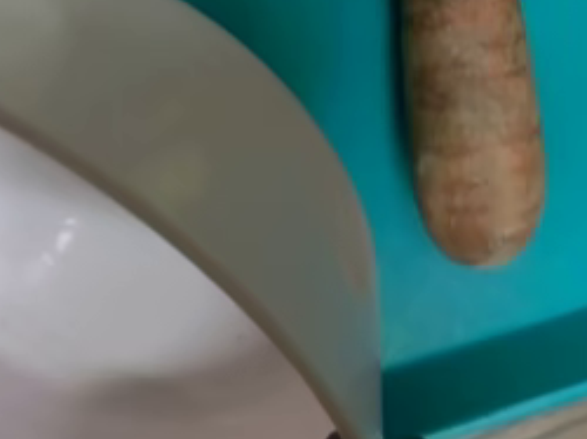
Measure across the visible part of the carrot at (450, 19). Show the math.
True span ~ 2.2 cm
Endpoints: (405, 25), (520, 12)
Span in pixels = sqrt((520 - 405)**2 + (25 - 12)**2) = 116 px
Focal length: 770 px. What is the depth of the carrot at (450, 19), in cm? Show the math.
Distance from the camera = focal length * true span / span in pixels = 770 * 2.2 / 116 = 14.6 cm
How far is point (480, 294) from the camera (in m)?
0.184
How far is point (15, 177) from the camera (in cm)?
13.4
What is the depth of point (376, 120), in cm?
16.8
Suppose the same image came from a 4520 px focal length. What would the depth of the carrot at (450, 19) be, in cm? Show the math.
Distance from the camera = focal length * true span / span in pixels = 4520 * 2.2 / 116 = 85.7 cm
